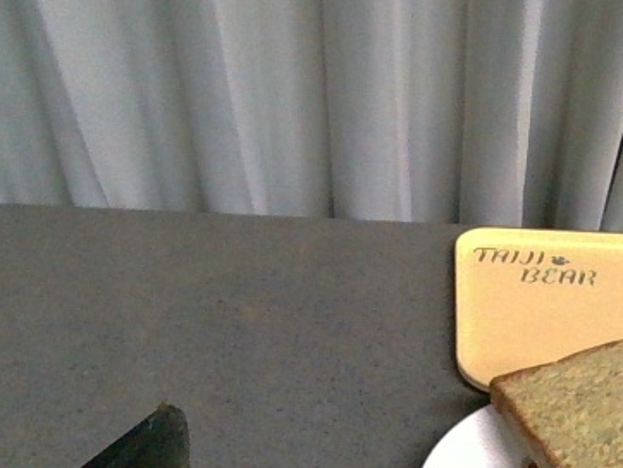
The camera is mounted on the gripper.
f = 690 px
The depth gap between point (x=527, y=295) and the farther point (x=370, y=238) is 12.2 cm.
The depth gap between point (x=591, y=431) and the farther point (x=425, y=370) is 15.4 cm.
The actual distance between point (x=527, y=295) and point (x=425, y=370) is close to 13.1 cm.
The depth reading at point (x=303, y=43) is 64.1 cm.
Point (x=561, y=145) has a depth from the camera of 65.0 cm.
